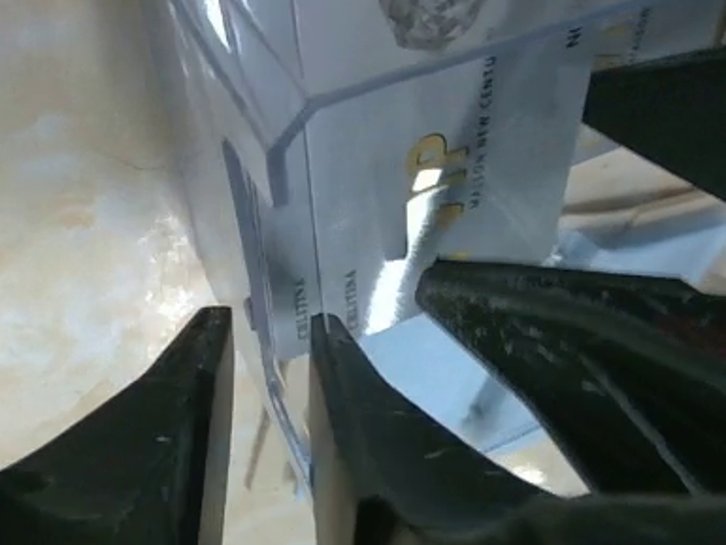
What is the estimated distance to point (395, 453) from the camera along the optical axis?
0.278 feet

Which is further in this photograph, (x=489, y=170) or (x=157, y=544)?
(x=489, y=170)

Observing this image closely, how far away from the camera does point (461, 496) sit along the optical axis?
7.3 cm

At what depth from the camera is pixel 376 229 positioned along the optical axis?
14.7 centimetres

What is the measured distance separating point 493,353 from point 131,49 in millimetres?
82

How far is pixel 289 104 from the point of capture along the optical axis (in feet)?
0.352

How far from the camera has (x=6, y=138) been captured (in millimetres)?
134

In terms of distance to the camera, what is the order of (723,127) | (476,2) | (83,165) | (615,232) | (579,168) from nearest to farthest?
(476,2)
(83,165)
(723,127)
(579,168)
(615,232)

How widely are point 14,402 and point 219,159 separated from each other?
0.093 meters

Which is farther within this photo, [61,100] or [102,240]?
[102,240]

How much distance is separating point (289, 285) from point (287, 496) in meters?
0.149

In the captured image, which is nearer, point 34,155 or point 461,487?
point 461,487

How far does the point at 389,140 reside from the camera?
0.134 meters

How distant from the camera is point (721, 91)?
0.161m

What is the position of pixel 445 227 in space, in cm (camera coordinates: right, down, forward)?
(1.5, -0.9, 15.7)

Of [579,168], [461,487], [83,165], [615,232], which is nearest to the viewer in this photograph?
[461,487]

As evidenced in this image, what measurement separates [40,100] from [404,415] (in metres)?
0.082

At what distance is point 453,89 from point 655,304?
0.045 metres

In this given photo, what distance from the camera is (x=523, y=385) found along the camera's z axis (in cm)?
14.8

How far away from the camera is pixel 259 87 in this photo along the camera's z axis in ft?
0.349

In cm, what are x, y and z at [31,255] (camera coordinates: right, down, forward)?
(-6.5, -0.3, 15.4)

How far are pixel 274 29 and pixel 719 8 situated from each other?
4.81 inches

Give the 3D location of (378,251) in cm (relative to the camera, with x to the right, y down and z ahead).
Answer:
(0.2, -0.4, 15.2)
